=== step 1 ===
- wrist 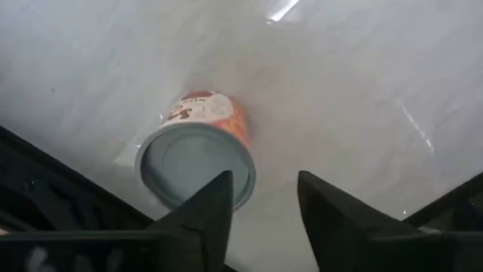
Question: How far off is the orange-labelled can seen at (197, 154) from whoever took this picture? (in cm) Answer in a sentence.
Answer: The orange-labelled can seen at (197, 154) sits about 12.1 centimetres away.

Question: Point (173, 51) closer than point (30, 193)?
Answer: Yep.

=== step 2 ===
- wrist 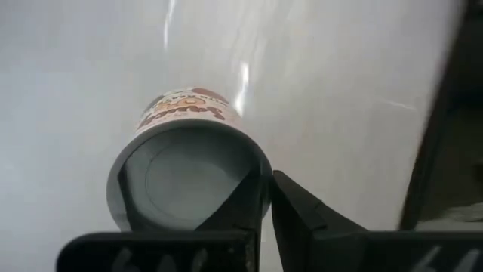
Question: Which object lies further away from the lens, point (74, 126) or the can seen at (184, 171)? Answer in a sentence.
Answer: Point (74, 126) is deeper.

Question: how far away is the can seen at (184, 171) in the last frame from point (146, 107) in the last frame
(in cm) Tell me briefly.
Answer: Close to 10.7 centimetres.

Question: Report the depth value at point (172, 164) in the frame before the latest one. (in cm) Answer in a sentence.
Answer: I'd estimate 12.4 centimetres.

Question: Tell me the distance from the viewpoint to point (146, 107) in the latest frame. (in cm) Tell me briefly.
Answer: About 19.0 centimetres from the camera.

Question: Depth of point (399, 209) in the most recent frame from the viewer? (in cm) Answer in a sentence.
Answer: I'd say 24.3 centimetres.

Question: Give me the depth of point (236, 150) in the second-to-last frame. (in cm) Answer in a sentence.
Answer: The depth is 11.7 centimetres.

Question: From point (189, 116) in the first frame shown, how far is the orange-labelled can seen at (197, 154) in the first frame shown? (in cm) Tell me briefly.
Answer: Estimated: 1.9 centimetres.

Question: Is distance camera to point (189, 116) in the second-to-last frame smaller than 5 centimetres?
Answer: Nope.

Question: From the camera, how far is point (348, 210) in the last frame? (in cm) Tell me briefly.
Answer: Roughly 23.4 centimetres.

